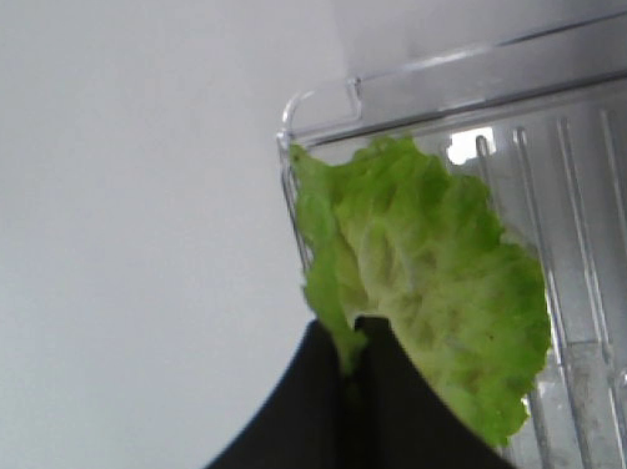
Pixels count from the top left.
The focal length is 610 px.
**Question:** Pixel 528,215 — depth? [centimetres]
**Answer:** About 17.1 cm from the camera.

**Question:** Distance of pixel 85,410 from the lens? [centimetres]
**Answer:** Looks like 24.6 cm.

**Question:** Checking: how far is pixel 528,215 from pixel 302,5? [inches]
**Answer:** My estimate is 3.5 in.

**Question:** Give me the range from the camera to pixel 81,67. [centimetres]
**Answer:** It's about 20.9 cm away.

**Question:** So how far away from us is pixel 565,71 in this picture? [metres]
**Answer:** That's 0.158 m.

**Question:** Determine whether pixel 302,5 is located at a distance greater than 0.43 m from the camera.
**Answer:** No.

